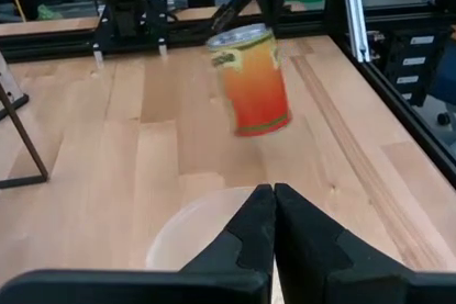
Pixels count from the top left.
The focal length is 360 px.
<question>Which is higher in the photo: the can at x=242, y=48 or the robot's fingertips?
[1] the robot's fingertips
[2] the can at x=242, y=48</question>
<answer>[2] the can at x=242, y=48</answer>
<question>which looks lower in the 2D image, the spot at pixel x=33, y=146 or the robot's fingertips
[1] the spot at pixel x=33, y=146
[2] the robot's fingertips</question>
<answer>[2] the robot's fingertips</answer>
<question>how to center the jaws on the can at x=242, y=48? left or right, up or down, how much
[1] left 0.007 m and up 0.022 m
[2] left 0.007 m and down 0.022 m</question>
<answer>[1] left 0.007 m and up 0.022 m</answer>
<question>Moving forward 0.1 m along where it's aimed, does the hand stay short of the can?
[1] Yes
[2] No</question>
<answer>[1] Yes</answer>
